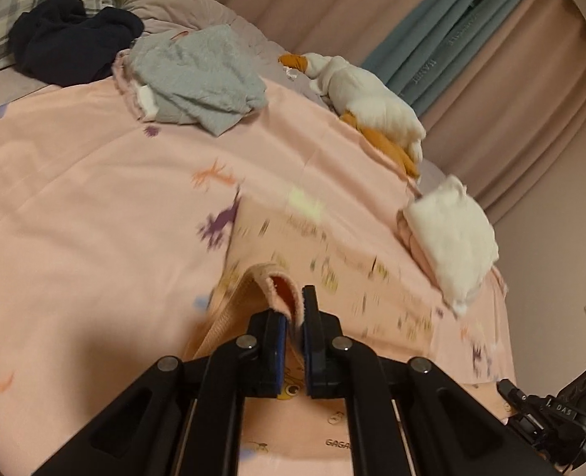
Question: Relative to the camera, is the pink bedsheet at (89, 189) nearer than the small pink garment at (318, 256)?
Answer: yep

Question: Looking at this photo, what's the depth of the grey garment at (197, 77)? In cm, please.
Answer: around 34.6 centimeters

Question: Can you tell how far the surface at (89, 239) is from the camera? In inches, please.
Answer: around 6.7 inches

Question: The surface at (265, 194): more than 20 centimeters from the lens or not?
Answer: yep

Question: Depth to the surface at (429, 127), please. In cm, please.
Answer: around 106.3 centimeters

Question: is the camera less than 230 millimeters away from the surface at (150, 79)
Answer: nope

